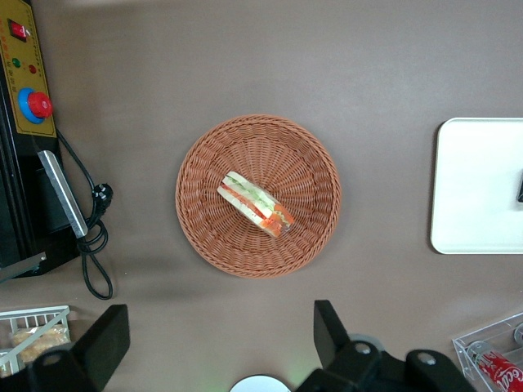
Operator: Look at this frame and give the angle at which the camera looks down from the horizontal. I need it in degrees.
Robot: 84 deg
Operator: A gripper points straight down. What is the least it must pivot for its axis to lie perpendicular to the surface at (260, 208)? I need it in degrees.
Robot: 47 deg
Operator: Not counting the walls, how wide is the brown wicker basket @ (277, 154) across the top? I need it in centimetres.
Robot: 27.3cm
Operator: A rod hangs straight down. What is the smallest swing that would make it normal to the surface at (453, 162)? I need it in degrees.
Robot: 1 deg
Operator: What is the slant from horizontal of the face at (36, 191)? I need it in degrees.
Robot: 89 deg
